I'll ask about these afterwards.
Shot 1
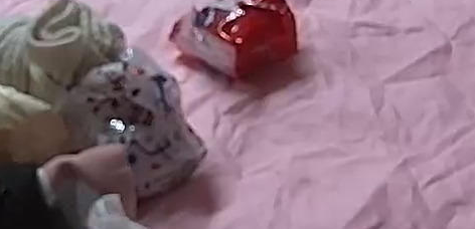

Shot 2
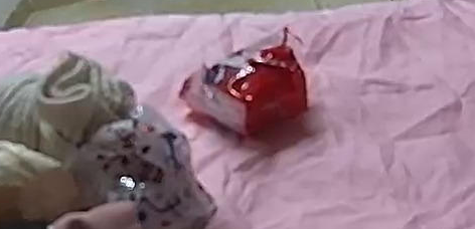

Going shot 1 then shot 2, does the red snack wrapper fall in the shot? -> yes
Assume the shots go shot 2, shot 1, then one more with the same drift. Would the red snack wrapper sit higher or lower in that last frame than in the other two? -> higher
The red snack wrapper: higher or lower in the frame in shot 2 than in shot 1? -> lower
